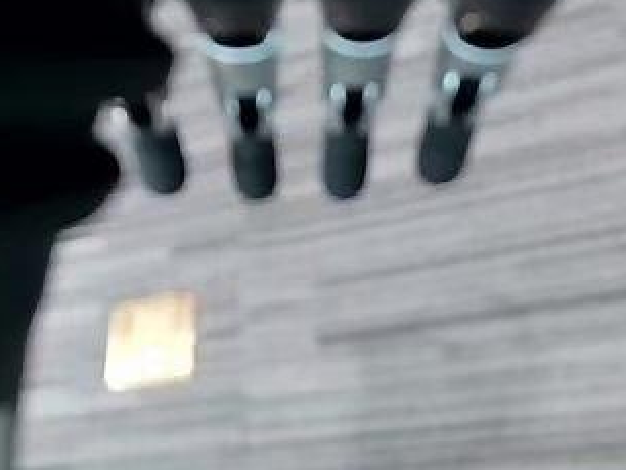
Query: distance camera the surface at (532,291)
Result: 614mm
Query: Find the real distance, not the image one, between the surface at (532,291) and the surface at (78,344).
Result: 521mm
Query: How far are the surface at (395,278) and the surface at (189,250) from each other?
Result: 264mm
Query: The surface at (395,278) or the surface at (78,344), which one's closer?
Result: The surface at (395,278)
Query: Guess how far the surface at (76,360) is from the lens.
Result: 756mm
Query: Let me know the depth of the surface at (205,199).
Result: 816mm
